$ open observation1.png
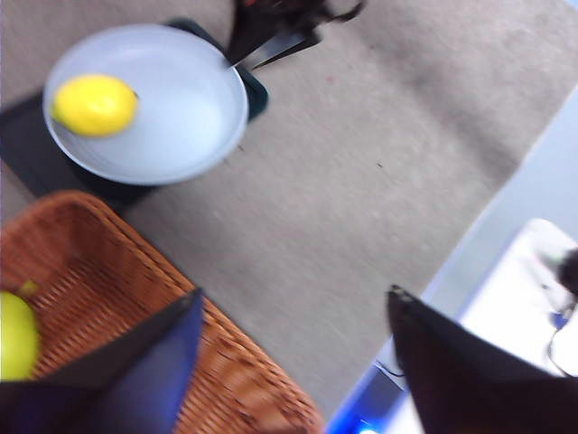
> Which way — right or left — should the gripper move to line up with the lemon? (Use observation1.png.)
left
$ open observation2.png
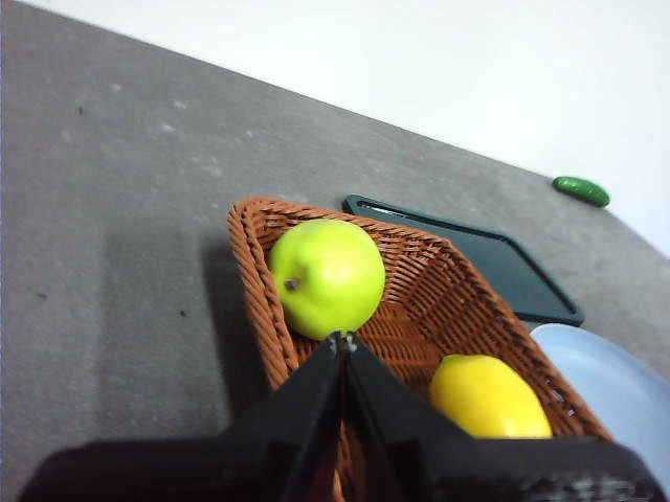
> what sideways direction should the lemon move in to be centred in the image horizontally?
left
